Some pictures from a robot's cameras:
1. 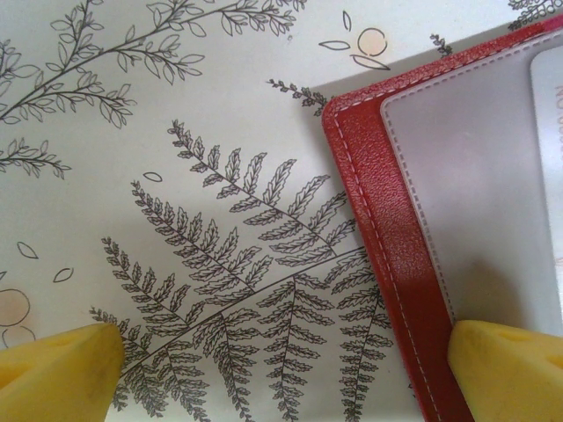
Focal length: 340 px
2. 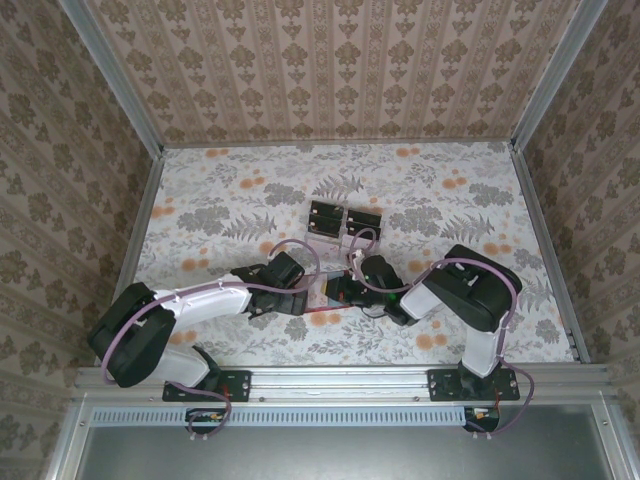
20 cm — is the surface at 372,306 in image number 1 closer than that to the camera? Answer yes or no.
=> yes
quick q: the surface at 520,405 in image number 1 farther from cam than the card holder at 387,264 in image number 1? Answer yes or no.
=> no
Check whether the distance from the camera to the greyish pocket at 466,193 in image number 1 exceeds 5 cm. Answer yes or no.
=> yes
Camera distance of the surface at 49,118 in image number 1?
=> It's about 9.3 cm away.
